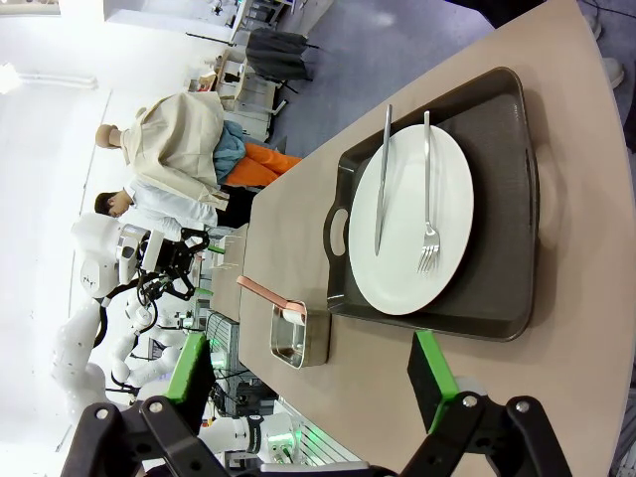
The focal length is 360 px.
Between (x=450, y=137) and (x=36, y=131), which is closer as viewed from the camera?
(x=450, y=137)

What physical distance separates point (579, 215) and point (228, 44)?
4751 mm

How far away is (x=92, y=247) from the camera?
25.37 inches

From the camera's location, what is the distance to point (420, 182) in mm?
463

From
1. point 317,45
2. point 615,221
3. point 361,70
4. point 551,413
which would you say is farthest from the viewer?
point 317,45

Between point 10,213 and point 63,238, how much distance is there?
911 millimetres

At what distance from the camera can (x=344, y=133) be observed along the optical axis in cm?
72.4

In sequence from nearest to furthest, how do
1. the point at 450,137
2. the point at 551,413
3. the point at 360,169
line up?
the point at 551,413
the point at 450,137
the point at 360,169

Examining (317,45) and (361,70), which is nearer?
(361,70)

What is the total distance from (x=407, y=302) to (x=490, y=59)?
1.098ft

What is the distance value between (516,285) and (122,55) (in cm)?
519.6

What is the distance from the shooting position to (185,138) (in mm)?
1897

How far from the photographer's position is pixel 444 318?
0.409 metres

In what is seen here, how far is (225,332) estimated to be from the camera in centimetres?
230.8

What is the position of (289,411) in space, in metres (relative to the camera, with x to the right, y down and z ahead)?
(-0.097, 0.542, 1.089)

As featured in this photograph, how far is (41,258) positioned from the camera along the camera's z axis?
3673 mm

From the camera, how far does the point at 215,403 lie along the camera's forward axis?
2193 millimetres

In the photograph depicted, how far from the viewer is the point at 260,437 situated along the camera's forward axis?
3.265ft

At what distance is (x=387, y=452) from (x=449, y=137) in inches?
17.14

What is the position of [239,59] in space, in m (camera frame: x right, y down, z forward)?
(-1.016, -2.376, 4.127)

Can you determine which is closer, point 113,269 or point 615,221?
point 615,221

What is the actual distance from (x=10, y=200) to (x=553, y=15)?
5.401 meters

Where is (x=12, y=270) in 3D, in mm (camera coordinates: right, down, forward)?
(-4004, 333, 3474)
